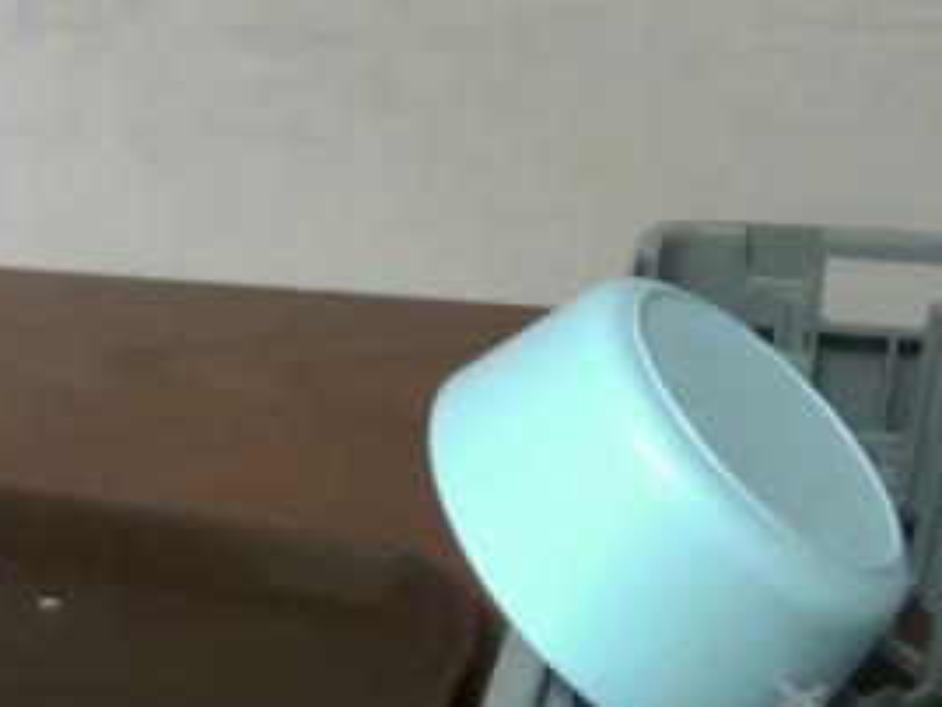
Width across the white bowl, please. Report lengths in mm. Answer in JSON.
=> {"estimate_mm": 102}
